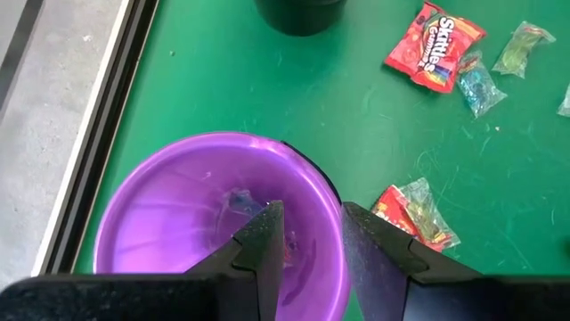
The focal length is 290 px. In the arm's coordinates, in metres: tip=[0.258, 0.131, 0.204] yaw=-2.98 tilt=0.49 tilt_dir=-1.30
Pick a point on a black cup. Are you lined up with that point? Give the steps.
Black cup: at (299, 17)
Going straight down, the gripper lands at: (310, 209)
Error right in the picture ≈ -0.006 m
Error up in the picture ≈ 0.192 m
Picture right, in the arm's axes = (cos(yaw), sin(yaw)) = (cos(-2.98), sin(-2.98)) = (-0.987, -0.161)
Picture up, in the arm's axes = (-sin(yaw), cos(yaw)) = (0.161, -0.987)
Move = error right × picture right + error up × picture up = -0.006 × (-0.987, -0.161) + 0.192 × (0.161, -0.987) = (0.037, -0.189) m
Goal = tip + move = (0.258, 0.131) + (0.037, -0.189) = (0.295, -0.058) m
Distance to move = √(0.037² + (-0.189)²) = 0.193 m
Lined up (within 0.02 m)? 0.193 ≥ 0.02, so no
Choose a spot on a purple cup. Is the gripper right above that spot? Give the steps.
Purple cup: at (158, 235)
Going straight down, the gripper lands at: (310, 209)
Error right in the picture ≈ -0.126 m
Error up in the picture ≈ -0.022 m
Picture right, in the arm's axes = (cos(yaw), sin(yaw)) = (cos(-2.98), sin(-2.98)) = (-0.987, -0.161)
Picture up, in the arm's axes = (-sin(yaw), cos(yaw)) = (0.161, -0.987)
Move = error right × picture right + error up × picture up = -0.126 × (-0.987, -0.161) + (-0.022) × (0.161, -0.987) = (0.121, 0.042) m
Goal = tip + move = (0.258, 0.131) + (0.121, 0.042) = (0.379, 0.173) m
Distance to move = √(0.121² + 0.042²) = 0.128 m
Lined up (within 0.02 m)? 0.128 ≥ 0.02, so no
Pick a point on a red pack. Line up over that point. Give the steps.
Red pack: at (440, 36)
Going straight down, the gripper lands at: (310, 209)
Error right in the picture ≈ 0.146 m
Error up in the picture ≈ 0.184 m
Picture right, in the arm's axes = (cos(yaw), sin(yaw)) = (cos(-2.98), sin(-2.98)) = (-0.987, -0.161)
Picture up, in the arm's axes = (-sin(yaw), cos(yaw)) = (0.161, -0.987)
Move = error right × picture right + error up × picture up = 0.146 × (-0.987, -0.161) + 0.184 × (0.161, -0.987) = (-0.114, -0.205) m
Goal = tip + move = (0.258, 0.131) + (-0.114, -0.205) = (0.144, -0.074) m
Distance to move = √((-0.114)² + (-0.205)²) = 0.235 m
Lined up already (within 0.02 m)? 0.235 ≥ 0.02, so no
